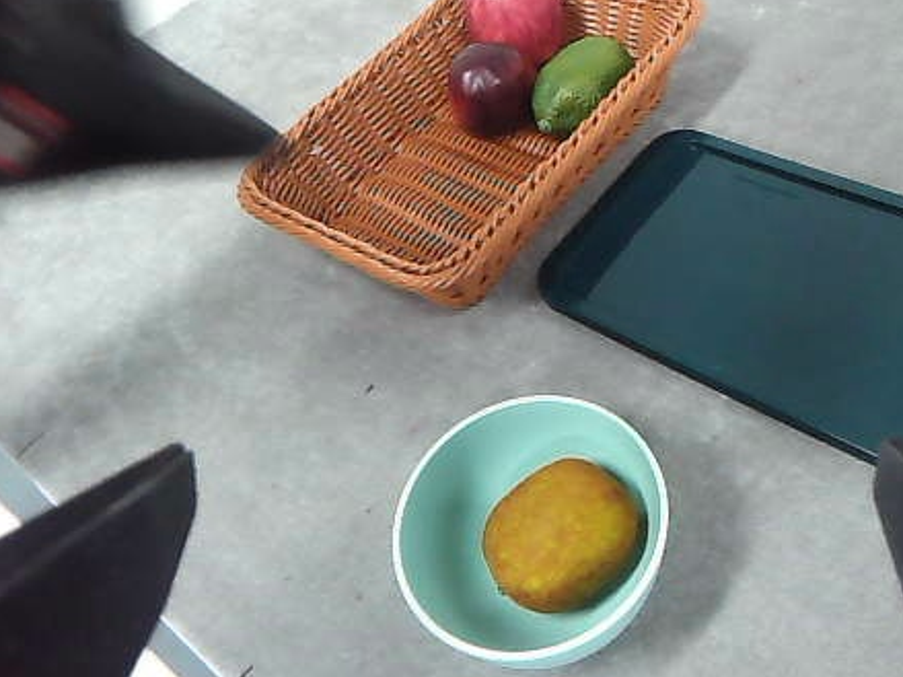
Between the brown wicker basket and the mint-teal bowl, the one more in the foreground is the mint-teal bowl.
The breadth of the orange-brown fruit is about 7 cm.
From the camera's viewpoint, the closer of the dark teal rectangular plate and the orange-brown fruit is the orange-brown fruit.
